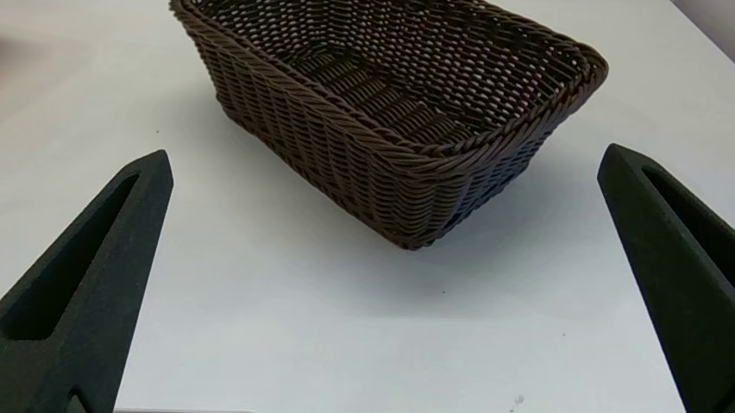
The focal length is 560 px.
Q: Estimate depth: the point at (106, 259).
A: 8.6cm.
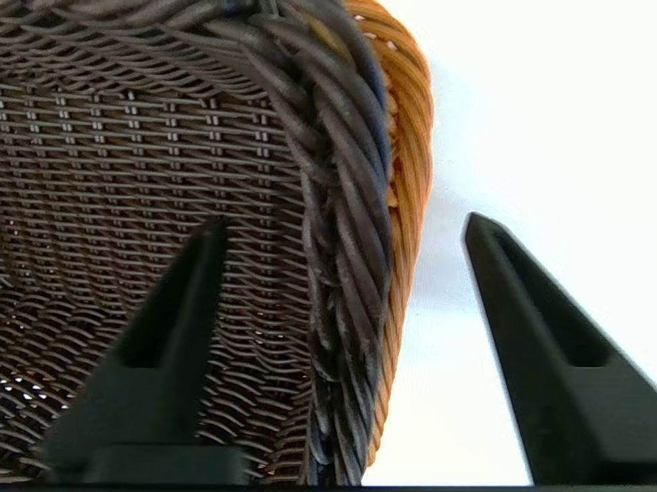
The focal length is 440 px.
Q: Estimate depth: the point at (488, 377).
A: 26.6cm.
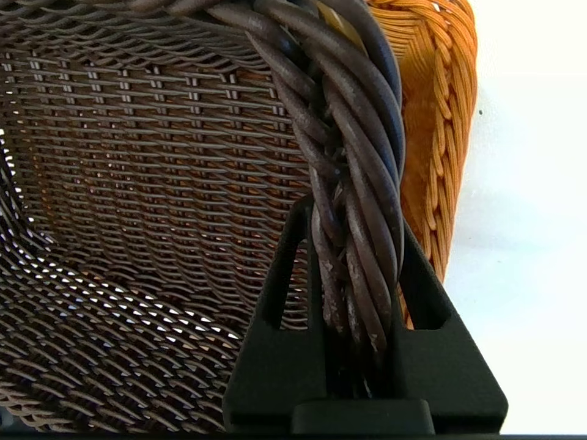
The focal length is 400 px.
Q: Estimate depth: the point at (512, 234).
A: 26.4cm.
